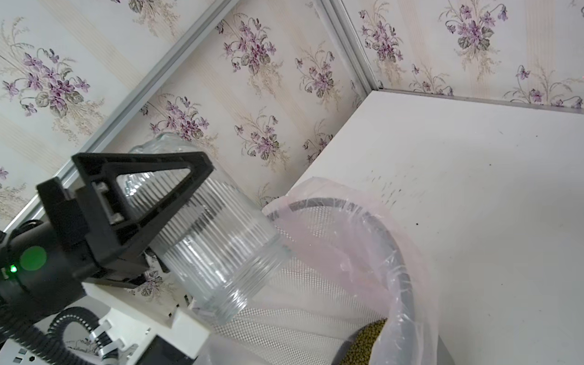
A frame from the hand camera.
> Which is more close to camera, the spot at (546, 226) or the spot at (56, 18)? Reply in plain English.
Going with the spot at (546, 226).
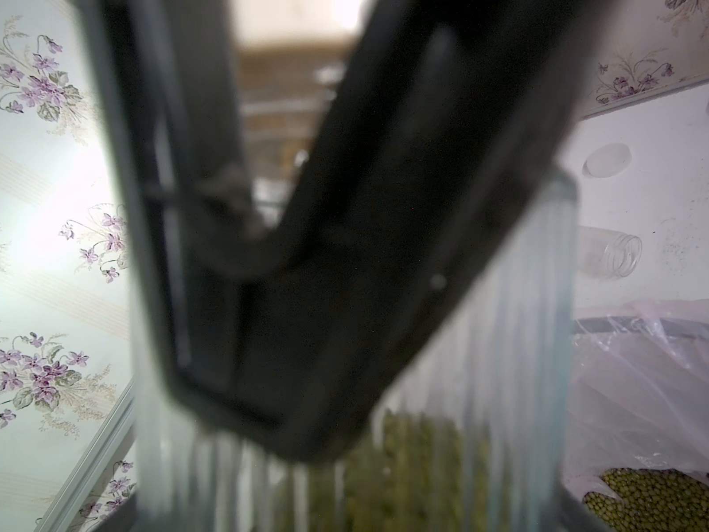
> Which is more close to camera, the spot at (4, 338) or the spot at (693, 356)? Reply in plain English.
Going with the spot at (693, 356).
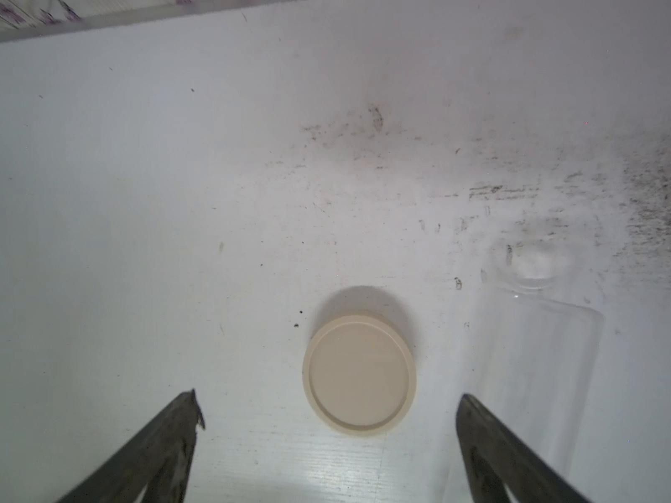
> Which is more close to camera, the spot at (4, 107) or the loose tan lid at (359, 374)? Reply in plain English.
Going with the loose tan lid at (359, 374).
